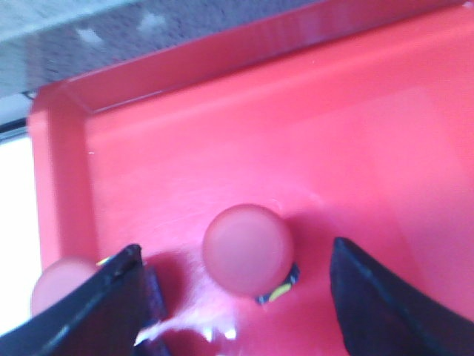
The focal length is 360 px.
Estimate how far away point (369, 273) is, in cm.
9.0
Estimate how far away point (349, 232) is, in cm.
21.6
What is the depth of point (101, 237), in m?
0.234
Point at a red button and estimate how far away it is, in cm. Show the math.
Pixel: (247, 248)
Edges: (248, 204), (248, 295)
Span in the image = 295 - 204 = 91 px
Actual span ~ 3.6 cm
Distance from the camera = focal length * actual span / span in the image = 360 * 3.6 / 91 = 14.2 cm
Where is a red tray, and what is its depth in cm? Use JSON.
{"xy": [344, 135], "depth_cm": 23.4}
